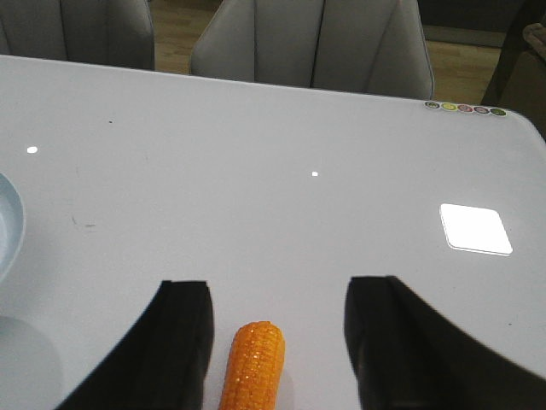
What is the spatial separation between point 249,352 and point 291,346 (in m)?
0.067

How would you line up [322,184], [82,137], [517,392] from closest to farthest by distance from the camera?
[517,392] < [322,184] < [82,137]

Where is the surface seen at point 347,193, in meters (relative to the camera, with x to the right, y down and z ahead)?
(0.101, -0.002, 0.545)

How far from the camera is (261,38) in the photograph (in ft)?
2.832

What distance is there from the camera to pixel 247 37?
33.72 inches

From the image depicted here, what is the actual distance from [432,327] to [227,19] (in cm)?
84.3

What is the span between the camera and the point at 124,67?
3.247 ft

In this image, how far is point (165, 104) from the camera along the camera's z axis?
689 millimetres

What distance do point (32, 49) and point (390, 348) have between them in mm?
1182

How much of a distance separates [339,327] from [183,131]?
37.9 centimetres

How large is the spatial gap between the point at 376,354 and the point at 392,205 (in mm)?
473

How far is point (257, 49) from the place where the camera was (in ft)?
2.862

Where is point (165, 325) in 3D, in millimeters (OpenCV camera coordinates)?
(-21, 26, 85)

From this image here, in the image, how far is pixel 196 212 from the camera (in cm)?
50.1

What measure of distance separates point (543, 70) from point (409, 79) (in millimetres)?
787

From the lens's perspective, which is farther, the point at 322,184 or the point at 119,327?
the point at 322,184

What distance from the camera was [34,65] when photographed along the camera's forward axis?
76.3 cm

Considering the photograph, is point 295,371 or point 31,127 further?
point 31,127

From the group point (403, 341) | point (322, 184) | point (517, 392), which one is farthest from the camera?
point (322, 184)

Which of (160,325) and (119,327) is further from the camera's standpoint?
(119,327)

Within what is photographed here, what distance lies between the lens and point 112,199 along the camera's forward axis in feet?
1.670

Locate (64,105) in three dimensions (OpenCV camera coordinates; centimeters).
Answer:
(-32.4, -14.1, 66.7)

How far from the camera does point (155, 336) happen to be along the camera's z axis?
0.082 meters
